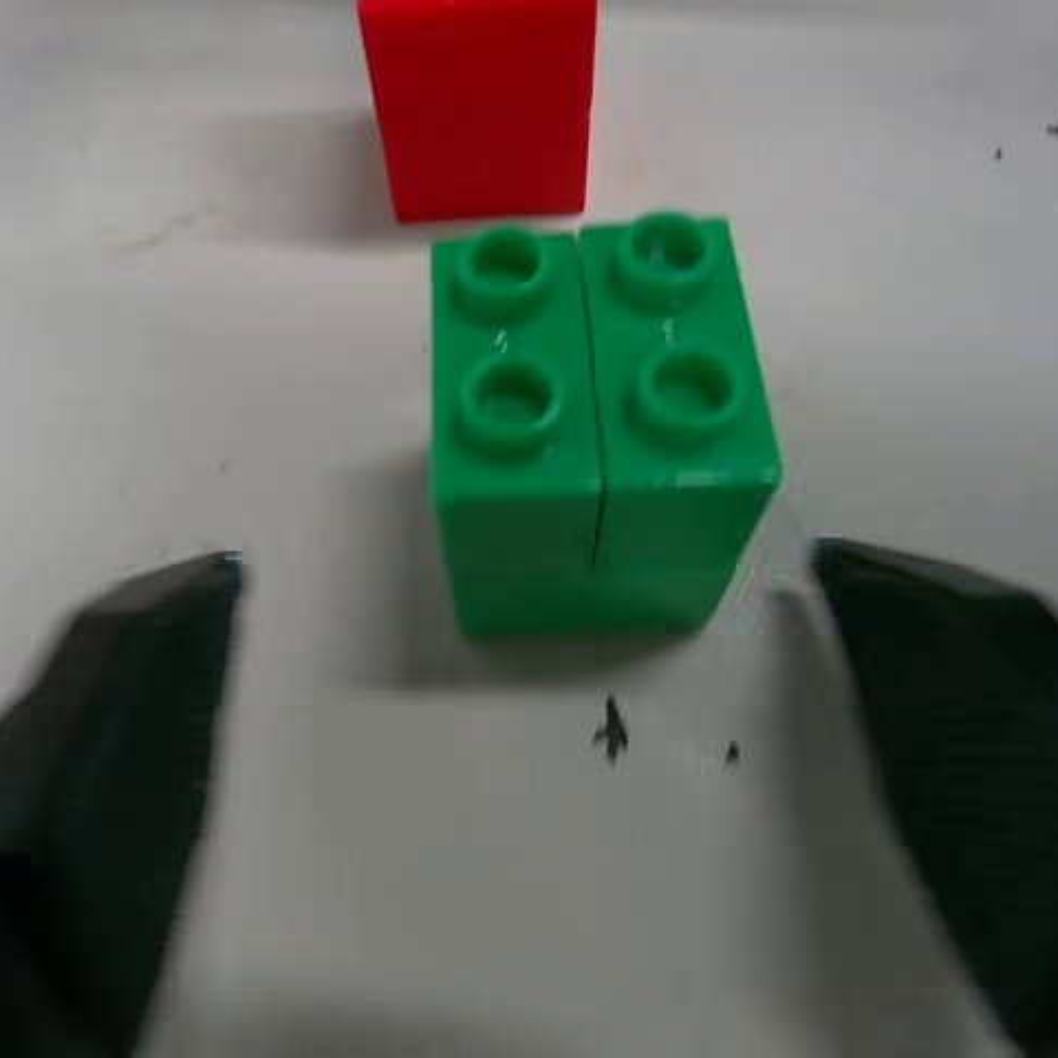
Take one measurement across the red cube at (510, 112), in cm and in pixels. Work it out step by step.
Real size: about 3.1 cm
Edges: (375, 112), (591, 112)
Size in pixels = 591 - 375 = 216 px
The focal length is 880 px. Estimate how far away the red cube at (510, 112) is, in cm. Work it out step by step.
Depth = focal length * real size / size in pixels = 880 * 3.1 / 216 = 12.6 cm
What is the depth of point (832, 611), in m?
0.098
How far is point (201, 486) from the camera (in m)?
0.126
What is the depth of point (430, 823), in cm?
10.1
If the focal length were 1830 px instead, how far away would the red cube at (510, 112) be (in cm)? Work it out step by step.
Depth = focal length * real size / size in pixels = 1830 * 3.1 / 216 = 26.3 cm
